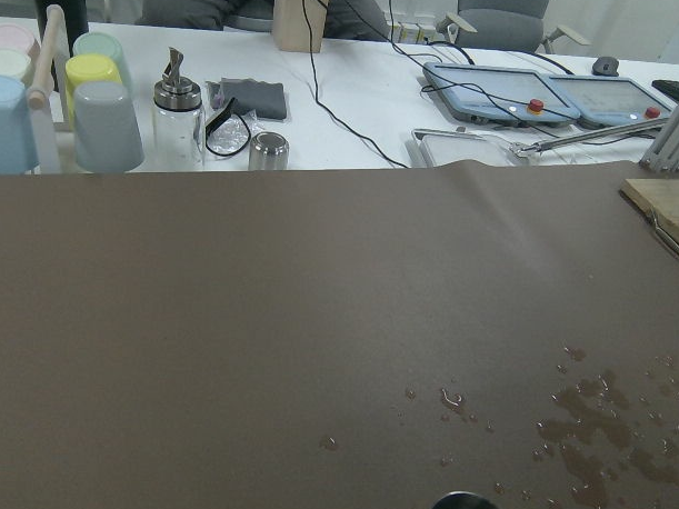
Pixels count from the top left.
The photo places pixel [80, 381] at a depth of 366 millimeters.
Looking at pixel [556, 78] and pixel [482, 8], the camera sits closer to pixel [556, 78].
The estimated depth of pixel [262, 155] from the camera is 738 millimeters.
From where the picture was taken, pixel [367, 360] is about 428 millimeters away.
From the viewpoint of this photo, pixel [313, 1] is 1066 millimeters away.
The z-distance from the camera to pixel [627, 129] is 1049 millimeters.
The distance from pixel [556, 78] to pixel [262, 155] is 841 millimeters.
